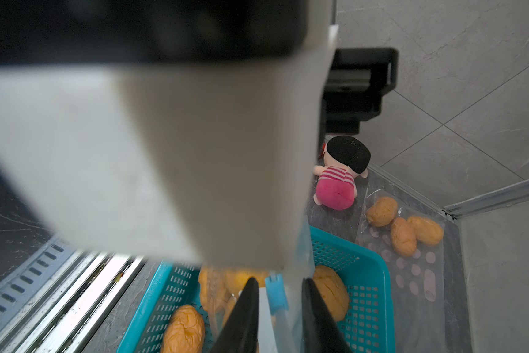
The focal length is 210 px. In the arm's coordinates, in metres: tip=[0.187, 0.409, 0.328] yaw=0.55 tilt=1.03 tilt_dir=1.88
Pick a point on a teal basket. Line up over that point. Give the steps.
Teal basket: at (366, 328)
Where the gripper would land: (214, 292)
Offset right in the image: about 0.246 m
Offset up in the image: about -0.045 m
Image right, in the arm's axes = (cos(yaw), sin(yaw)) = (cos(0.55), sin(0.55)) = (0.853, 0.523)
Image up, in the arm's axes = (-sin(yaw), cos(yaw)) = (-0.523, 0.853)
Move = offset right * image right + offset up * image up = 0.246 * (0.853, 0.523) + (-0.045) * (-0.523, 0.853) = (0.233, 0.090) m
Target = tip + move = (0.187, 0.409) + (0.233, 0.090) = (0.420, 0.499) m
Distance to move = sqrt(0.233^2 + 0.090^2) = 0.250 m
Lined up to begin with (within 0.02 m)? 0.250 >= 0.02, so no
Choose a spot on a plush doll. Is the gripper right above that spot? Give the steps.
Plush doll: at (348, 155)
Where the gripper would land: (214, 292)
Offset right in the image: about 0.258 m
Offset up in the image: about 0.275 m
Image right, in the arm's axes = (cos(yaw), sin(yaw)) = (cos(0.55), sin(0.55)) = (0.853, 0.523)
Image up, in the arm's axes = (-sin(yaw), cos(yaw)) = (-0.523, 0.853)
Move = offset right * image right + offset up * image up = 0.258 * (0.853, 0.523) + 0.275 * (-0.523, 0.853) = (0.076, 0.370) m
Target = tip + move = (0.187, 0.409) + (0.076, 0.370) = (0.263, 0.779) m
Distance to move = sqrt(0.076^2 + 0.370^2) = 0.378 m
Lined up (within 0.02 m)? 0.378 >= 0.02, so no
